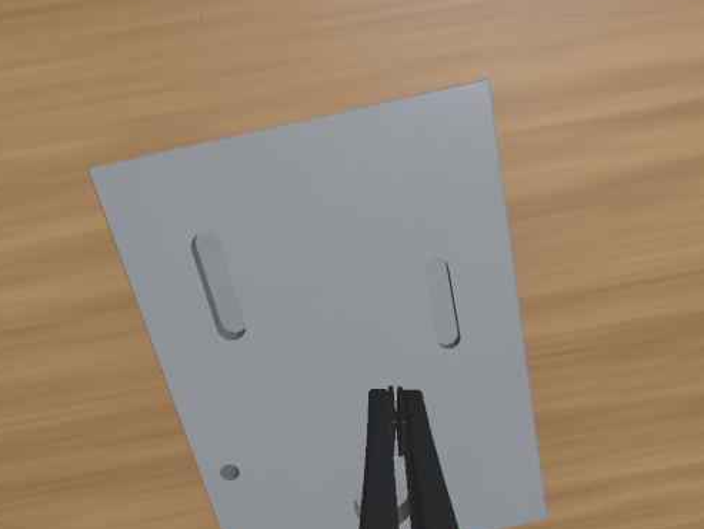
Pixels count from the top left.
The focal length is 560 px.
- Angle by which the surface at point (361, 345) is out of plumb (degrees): 90 deg
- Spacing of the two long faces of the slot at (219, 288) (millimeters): 8 mm
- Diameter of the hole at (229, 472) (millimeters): 5 mm
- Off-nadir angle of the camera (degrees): 15 deg
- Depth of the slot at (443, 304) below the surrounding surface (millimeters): 3 mm
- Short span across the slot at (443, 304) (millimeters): 6 mm
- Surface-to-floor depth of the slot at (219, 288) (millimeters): 6 mm
